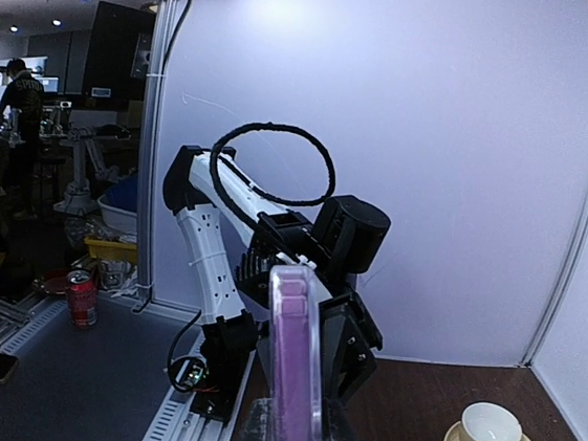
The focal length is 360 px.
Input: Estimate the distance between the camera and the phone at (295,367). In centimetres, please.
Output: 7.3 cm
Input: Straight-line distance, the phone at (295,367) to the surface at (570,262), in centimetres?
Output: 92.4 cm
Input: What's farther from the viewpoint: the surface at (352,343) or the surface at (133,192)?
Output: the surface at (133,192)
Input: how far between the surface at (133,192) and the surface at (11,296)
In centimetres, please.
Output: 100.3 cm
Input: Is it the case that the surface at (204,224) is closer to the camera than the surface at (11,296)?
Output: yes
